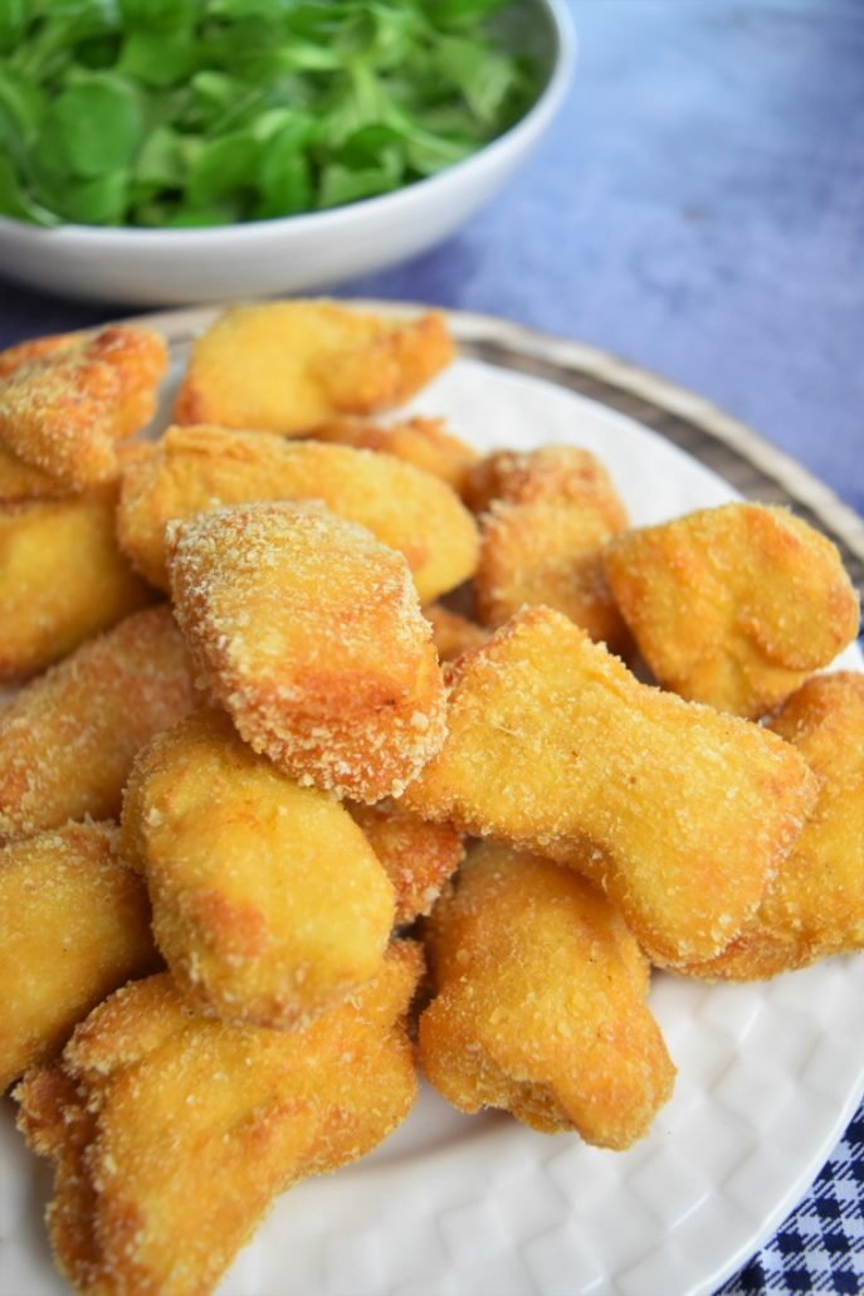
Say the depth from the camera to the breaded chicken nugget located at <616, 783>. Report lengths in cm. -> The depth is 25 centimetres.
